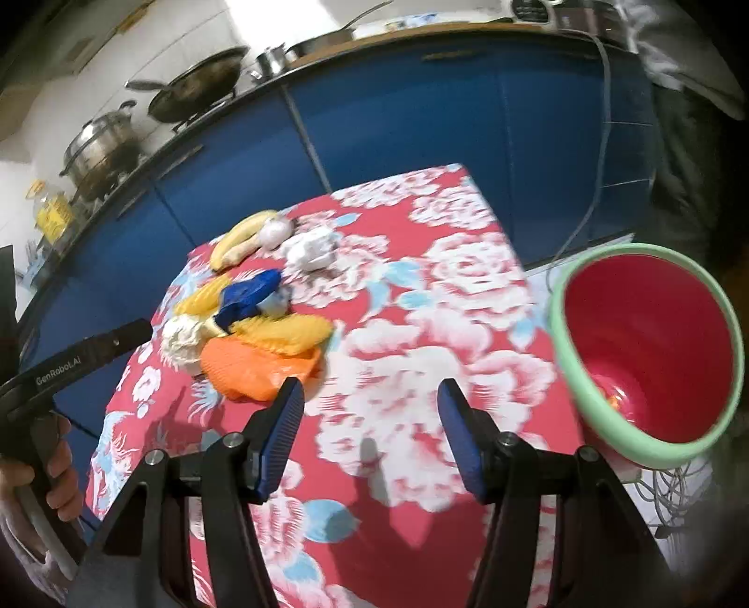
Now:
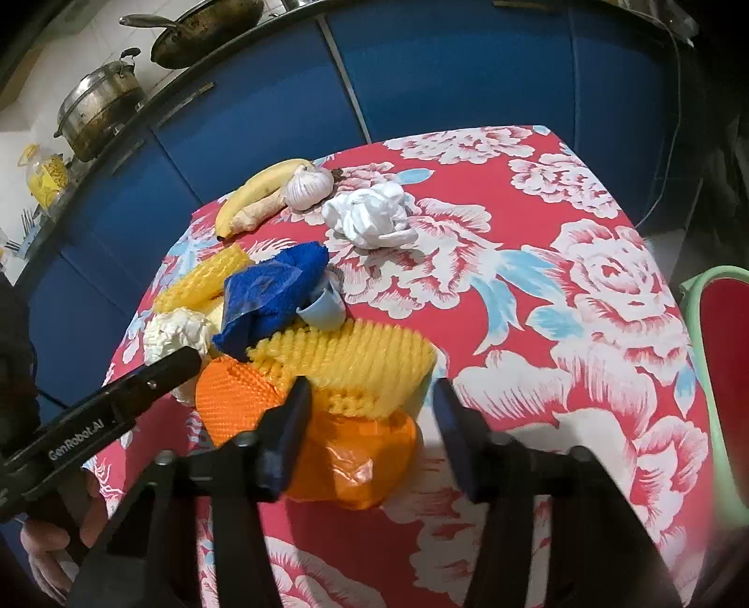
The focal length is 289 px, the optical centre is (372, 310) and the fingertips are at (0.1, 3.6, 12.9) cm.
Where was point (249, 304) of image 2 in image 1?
[233, 300]
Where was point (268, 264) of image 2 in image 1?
[245, 281]
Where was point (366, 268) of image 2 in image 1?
[306, 282]
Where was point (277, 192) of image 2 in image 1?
[254, 236]
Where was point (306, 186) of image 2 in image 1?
[273, 232]
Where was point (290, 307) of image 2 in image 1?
[255, 302]
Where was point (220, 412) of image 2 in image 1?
[214, 360]
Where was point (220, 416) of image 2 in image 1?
[214, 363]
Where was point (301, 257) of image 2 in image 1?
[265, 277]
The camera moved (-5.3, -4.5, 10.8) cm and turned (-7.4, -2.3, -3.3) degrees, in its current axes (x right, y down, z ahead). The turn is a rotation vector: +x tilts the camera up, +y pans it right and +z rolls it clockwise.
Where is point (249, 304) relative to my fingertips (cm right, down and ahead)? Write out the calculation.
Match in image 1: (233, 300)
Lens distortion: small
Corrected for the turn = (233, 300) rotated by (7.4, 2.3, 3.3) degrees = (247, 255)
Shift in y = 255 - 304 = -49 px
Pixels from centre = 255 - 310 = -55 px
Depth = (focal length × move down - pixels from centre × move ahead) / shift = (289 × (-4.5) - (-55) × 10.8) / (-49) = (-1300.5 - (-594)) / (-49) = -706.5 / (-49) = 14.4 cm
Right of the camera ≈ -6.6 cm
Down from the camera ≈ -0.3 cm
From the fingertips = (right, down, depth) - fingertips = (-6.6, -0.3, 14.4) - (0.1, 3.6, 12.9) = (-6.7, -3.9, 1.5) cm
Would closing now pinch that exact spot? no
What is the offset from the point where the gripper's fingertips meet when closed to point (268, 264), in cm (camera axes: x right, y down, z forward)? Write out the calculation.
Match in image 1: (245, 281)
Lens distortion: too large to triangulate
Depth ≈ 16.5 cm
Right of the camera ≈ -6.3 cm
Down from the camera ≈ -2.7 cm
From the fingertips = (right, down, depth) - fingertips = (-6.3, -2.7, 16.5) - (0.1, 3.6, 12.9) = (-6.4, -6.3, 3.6) cm
Would closing now pinch that exact spot? no
